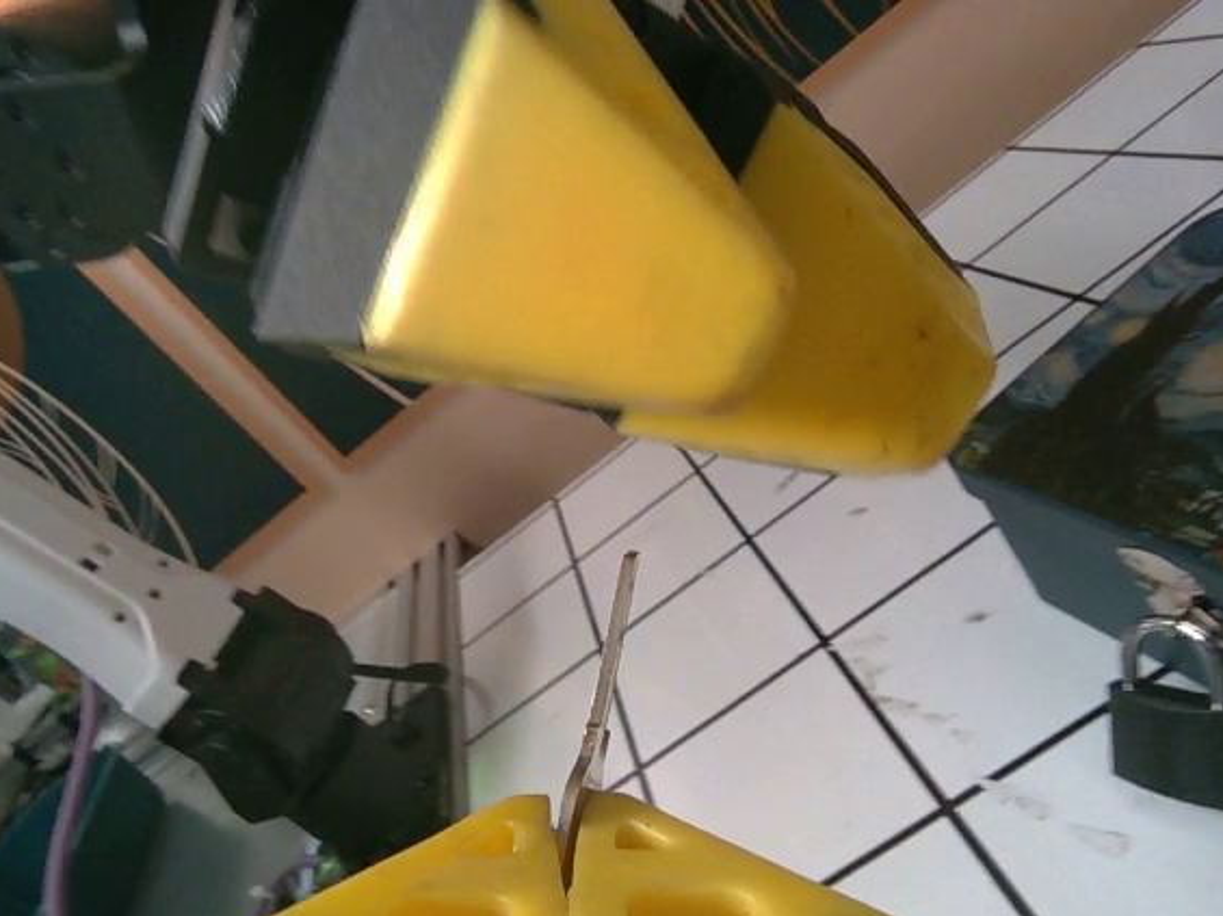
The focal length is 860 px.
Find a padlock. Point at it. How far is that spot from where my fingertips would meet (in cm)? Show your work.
Where the fingertips would meet: at (565, 844), depth ≈ 9.3 cm
Padlock: at (1176, 737), depth ≈ 22.5 cm
Forward = object depth − fingertip depth = 22.5 − 9.3 = 13.2 cm
Right of the fingertips ≈ 16.6 cm
Down from the fingertips ≈ 2.1 cm
Straight-line distance = √(forward² + right² + down²) = √(13.2² + 16.6² + 2.1²) = 21.3 cm
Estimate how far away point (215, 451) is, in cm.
69.5
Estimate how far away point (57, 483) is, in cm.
68.8
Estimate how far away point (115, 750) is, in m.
0.684
